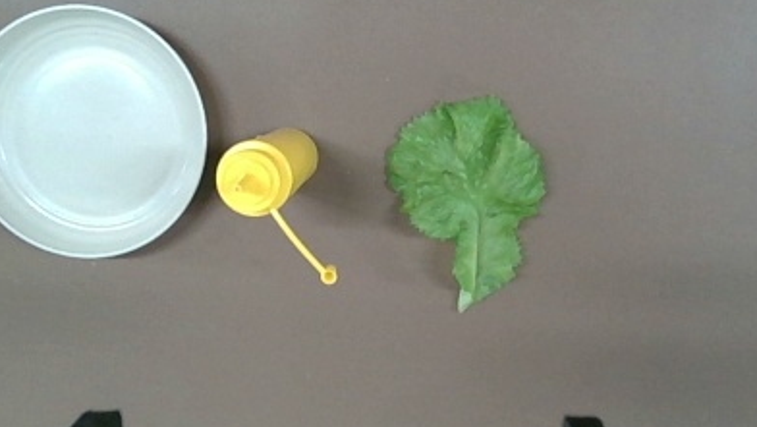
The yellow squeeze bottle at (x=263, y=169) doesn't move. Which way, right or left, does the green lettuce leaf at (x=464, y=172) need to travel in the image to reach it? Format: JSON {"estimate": "left"}
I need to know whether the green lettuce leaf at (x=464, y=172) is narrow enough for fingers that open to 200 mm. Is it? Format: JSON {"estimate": true}
